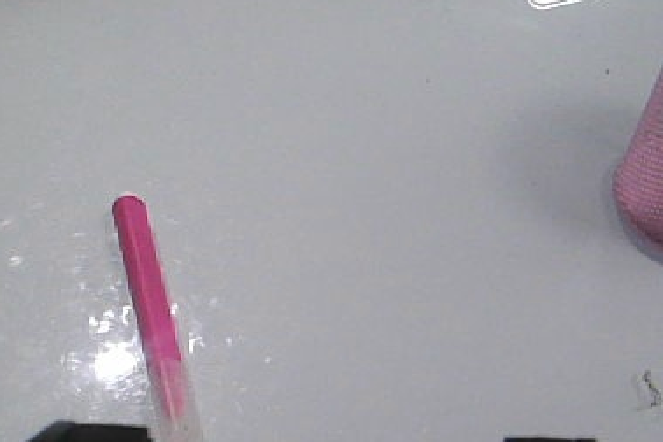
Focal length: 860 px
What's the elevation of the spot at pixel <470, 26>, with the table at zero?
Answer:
Its height is 0mm.
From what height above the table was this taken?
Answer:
It's 337mm up.
